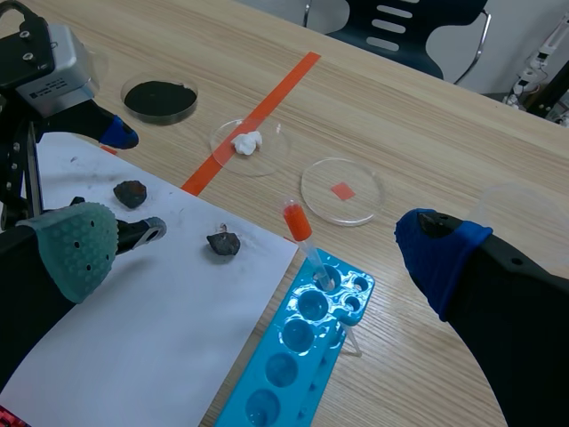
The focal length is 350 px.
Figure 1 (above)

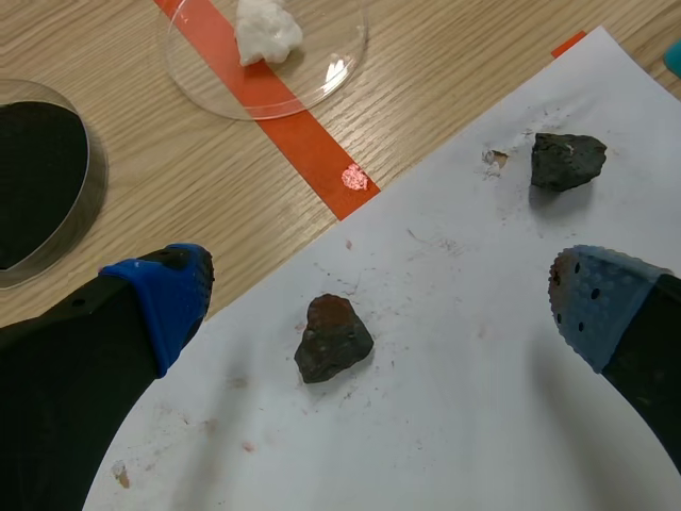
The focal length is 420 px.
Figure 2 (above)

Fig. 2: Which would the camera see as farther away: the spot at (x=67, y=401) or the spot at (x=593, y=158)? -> the spot at (x=593, y=158)
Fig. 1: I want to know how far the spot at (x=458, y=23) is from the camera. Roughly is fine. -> 104 centimeters
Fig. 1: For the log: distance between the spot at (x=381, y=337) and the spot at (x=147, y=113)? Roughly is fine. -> 35 centimeters
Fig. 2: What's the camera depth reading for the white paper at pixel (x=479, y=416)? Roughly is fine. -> 14 centimeters
